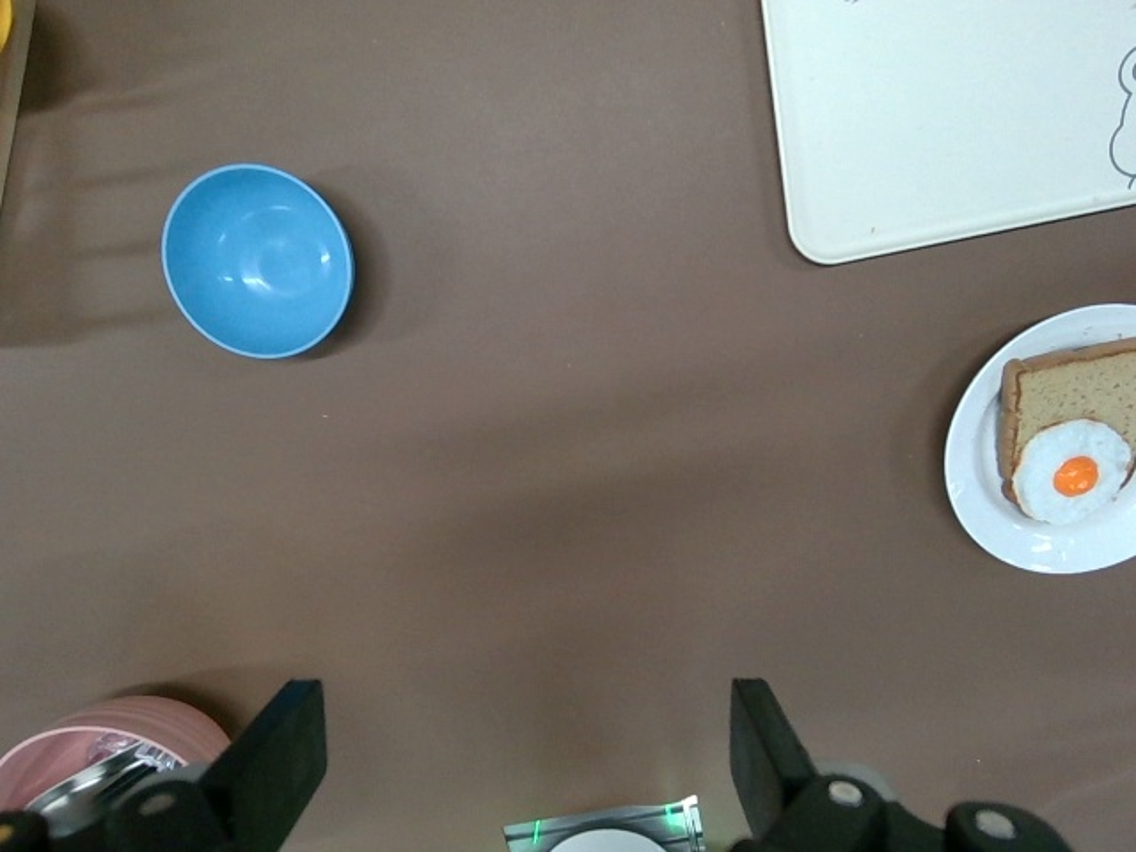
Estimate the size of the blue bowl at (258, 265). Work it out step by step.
Real size ≈ 13.1 cm
Opposite edges: (193, 324), (320, 198)
Apparent size = √((320 - 193)² + (324 - 198)²) = 179 px
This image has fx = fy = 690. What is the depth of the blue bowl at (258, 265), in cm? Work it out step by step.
Distance = focal length · real size / apparent size = 690 · 13.1 / 179 = 50.5 cm
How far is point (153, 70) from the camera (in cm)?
50.0
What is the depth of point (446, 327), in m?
0.547
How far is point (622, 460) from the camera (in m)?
0.574
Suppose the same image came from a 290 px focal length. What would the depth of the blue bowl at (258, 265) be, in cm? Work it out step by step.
Distance = focal length · real size / apparent size = 290 · 13.1 / 179 = 21.2 cm
